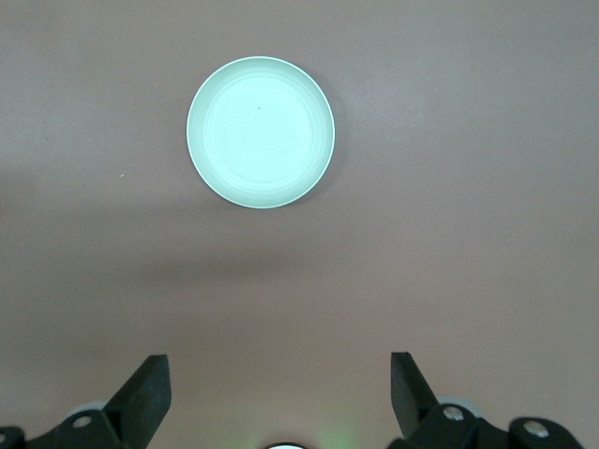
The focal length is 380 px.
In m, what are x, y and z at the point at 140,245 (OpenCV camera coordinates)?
(-0.269, 0.036, 0.638)

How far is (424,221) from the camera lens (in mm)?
607

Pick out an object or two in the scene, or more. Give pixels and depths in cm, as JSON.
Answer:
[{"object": "green plate", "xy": [261, 132], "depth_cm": 58.6}]

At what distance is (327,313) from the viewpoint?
0.65 meters

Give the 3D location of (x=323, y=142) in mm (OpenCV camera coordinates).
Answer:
(37, -127, 576)

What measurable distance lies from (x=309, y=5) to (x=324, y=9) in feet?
0.08

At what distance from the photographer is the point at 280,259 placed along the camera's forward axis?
63.2cm

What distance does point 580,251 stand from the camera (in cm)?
60.4

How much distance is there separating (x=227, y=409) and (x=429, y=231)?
0.49 metres

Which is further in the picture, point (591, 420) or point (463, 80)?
point (591, 420)

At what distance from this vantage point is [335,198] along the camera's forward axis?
1.989 feet

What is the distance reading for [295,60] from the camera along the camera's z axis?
566 millimetres

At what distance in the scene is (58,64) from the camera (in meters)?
0.58

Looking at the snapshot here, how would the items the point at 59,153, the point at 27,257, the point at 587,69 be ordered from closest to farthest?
1. the point at 587,69
2. the point at 59,153
3. the point at 27,257

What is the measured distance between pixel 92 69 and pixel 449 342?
738 millimetres

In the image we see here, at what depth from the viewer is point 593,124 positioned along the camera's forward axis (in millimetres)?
561

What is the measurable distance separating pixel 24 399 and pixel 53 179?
426mm

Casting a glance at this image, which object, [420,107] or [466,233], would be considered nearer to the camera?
[420,107]
